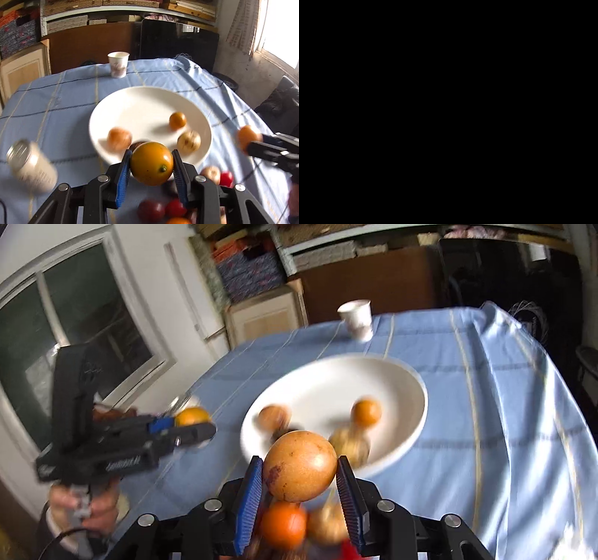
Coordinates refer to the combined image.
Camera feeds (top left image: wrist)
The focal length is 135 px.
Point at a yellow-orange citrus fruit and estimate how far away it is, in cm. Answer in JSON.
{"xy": [151, 166], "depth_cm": 9.4}
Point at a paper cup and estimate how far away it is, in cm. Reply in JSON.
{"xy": [118, 63], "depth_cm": 41.6}
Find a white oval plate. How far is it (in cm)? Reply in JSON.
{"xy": [144, 105], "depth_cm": 34.8}
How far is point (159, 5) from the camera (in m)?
0.969
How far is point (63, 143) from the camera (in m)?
0.241
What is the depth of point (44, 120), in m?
0.273
